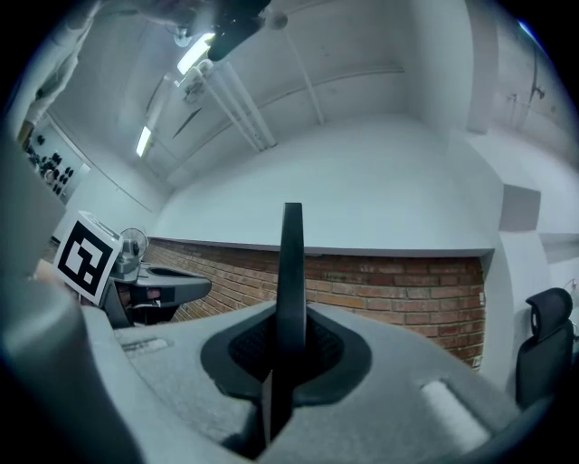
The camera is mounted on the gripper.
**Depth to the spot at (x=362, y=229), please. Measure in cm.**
62 centimetres.

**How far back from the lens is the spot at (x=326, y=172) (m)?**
0.94 metres.

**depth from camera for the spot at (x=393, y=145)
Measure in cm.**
82 centimetres.

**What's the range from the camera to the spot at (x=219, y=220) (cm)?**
120 centimetres.

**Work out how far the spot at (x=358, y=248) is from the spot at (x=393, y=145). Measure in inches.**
37 inches.

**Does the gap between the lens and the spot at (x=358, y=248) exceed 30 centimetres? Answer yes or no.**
Yes.

